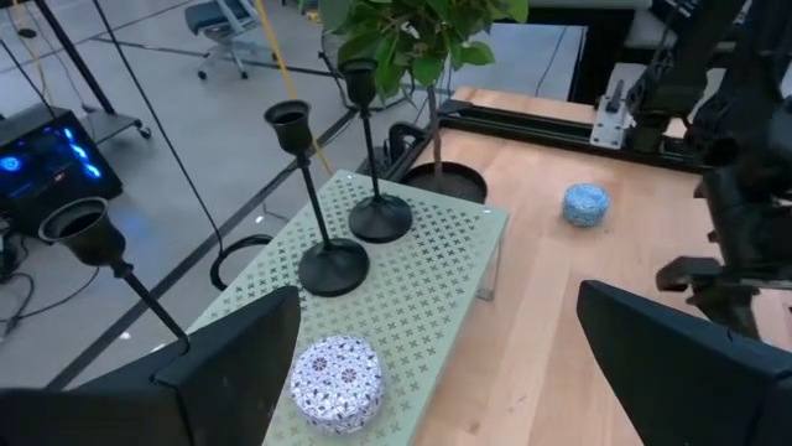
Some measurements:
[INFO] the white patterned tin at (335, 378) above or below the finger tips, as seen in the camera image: below
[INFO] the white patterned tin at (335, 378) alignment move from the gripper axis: left 5.2 centimeters / down 12.9 centimeters
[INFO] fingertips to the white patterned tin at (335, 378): 18.2 centimeters
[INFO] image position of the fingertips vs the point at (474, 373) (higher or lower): higher
